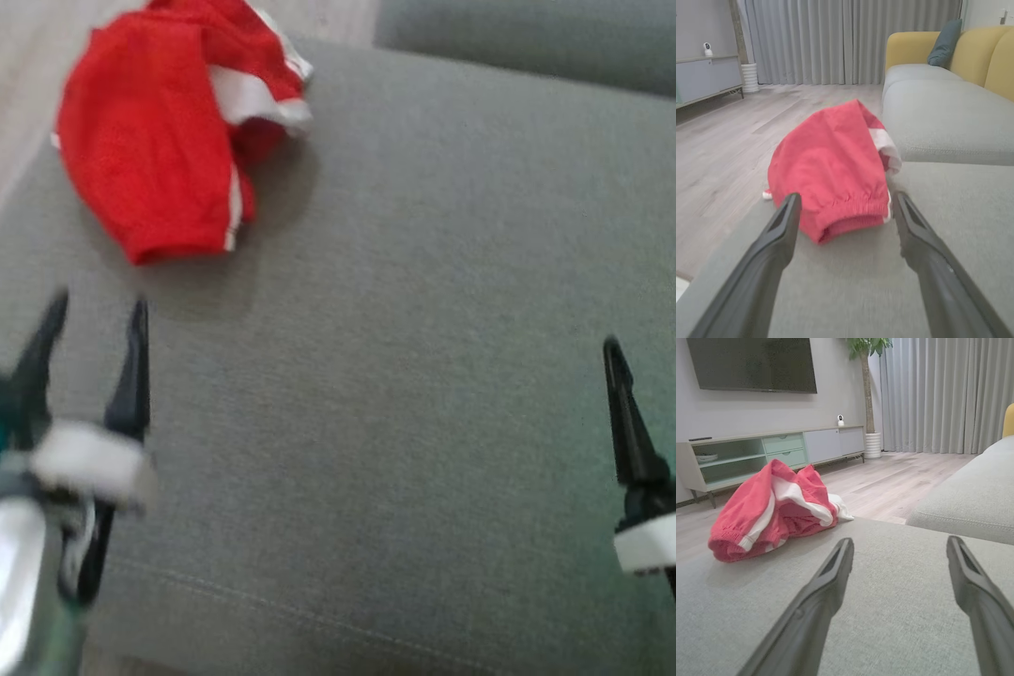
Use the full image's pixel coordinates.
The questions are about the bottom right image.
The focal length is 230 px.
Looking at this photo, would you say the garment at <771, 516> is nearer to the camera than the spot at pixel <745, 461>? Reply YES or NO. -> YES.
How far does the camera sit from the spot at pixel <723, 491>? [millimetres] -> Approx. 2467 mm.
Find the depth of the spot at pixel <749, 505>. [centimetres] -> Approx. 38.5 cm.
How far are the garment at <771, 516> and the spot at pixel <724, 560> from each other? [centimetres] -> Approx. 10.6 cm.
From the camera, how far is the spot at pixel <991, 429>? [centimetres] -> Approx. 309.1 cm.
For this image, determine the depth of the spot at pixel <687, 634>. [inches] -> Approx. 10.9 in.
